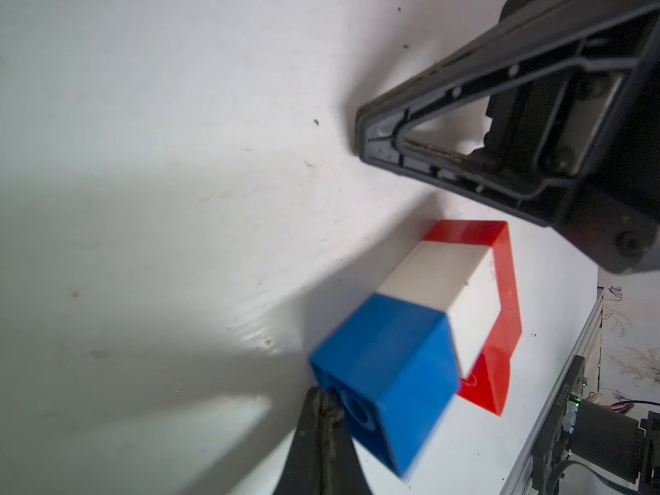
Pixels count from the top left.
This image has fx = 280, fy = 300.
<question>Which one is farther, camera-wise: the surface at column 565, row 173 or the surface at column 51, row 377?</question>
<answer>surface at column 565, row 173</answer>
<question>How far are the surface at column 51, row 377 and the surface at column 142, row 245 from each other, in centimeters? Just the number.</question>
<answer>3.0</answer>
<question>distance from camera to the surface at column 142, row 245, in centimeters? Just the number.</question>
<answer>6.2</answer>
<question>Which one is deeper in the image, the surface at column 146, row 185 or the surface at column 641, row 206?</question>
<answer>surface at column 641, row 206</answer>
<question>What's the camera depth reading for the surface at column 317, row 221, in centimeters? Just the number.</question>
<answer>9.1</answer>
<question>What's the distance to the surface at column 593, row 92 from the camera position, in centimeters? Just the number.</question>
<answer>8.1</answer>
